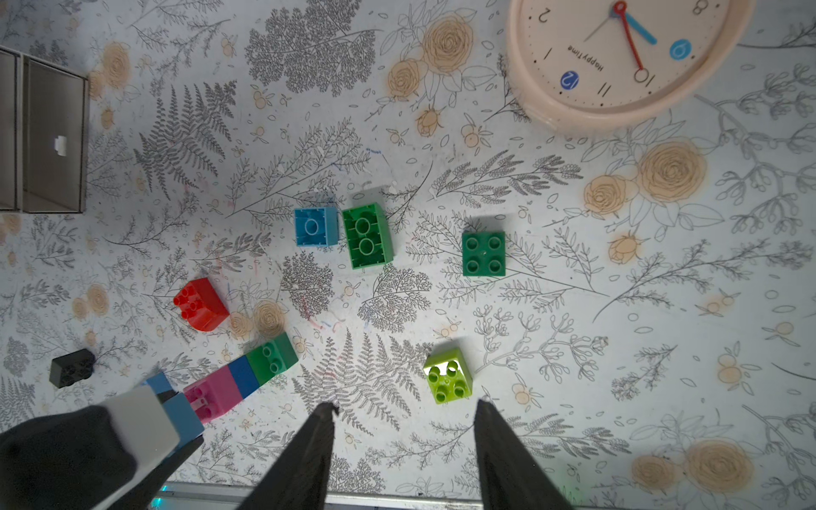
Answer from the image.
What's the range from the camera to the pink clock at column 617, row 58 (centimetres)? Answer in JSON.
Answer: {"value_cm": 17.4}
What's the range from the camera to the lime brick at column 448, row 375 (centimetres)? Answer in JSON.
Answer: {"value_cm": 23.0}
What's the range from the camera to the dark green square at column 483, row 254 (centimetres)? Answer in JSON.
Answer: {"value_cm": 21.6}
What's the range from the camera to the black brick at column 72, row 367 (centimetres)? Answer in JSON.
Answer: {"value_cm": 36.0}
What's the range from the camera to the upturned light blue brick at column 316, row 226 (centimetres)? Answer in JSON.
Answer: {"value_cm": 25.4}
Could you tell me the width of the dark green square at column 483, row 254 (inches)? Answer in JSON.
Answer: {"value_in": 1.2}
